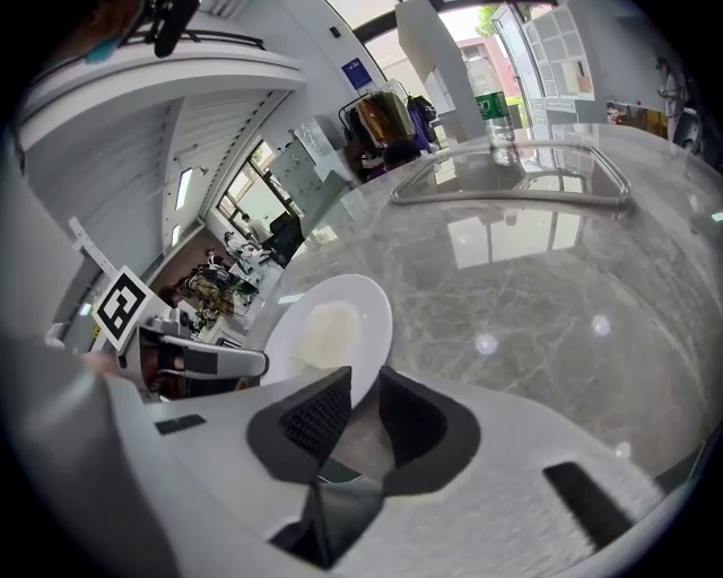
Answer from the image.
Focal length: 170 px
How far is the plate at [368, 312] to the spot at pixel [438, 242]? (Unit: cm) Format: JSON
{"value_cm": 10.6}
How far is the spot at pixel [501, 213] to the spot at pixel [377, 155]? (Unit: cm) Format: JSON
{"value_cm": 271.8}
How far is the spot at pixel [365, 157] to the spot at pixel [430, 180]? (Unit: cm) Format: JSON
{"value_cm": 258.3}
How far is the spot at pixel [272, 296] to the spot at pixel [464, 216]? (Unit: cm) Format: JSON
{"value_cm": 34.4}
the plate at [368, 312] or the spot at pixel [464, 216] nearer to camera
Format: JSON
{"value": "plate at [368, 312]"}
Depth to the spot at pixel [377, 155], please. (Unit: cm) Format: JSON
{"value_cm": 217.5}
